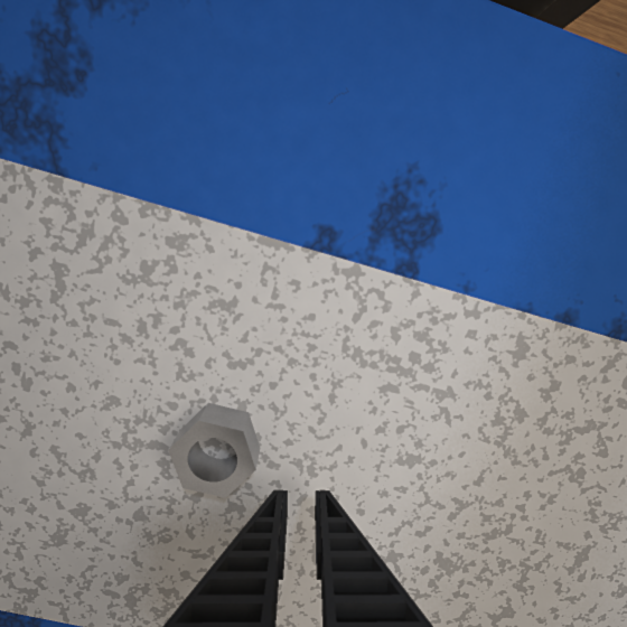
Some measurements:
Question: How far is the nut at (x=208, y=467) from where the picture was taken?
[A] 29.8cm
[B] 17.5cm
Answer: B

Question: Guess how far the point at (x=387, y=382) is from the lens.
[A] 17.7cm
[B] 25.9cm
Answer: A

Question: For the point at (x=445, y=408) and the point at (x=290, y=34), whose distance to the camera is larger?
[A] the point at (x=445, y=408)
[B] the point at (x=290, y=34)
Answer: A

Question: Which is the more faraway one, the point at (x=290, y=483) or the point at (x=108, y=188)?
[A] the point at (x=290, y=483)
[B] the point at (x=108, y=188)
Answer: A

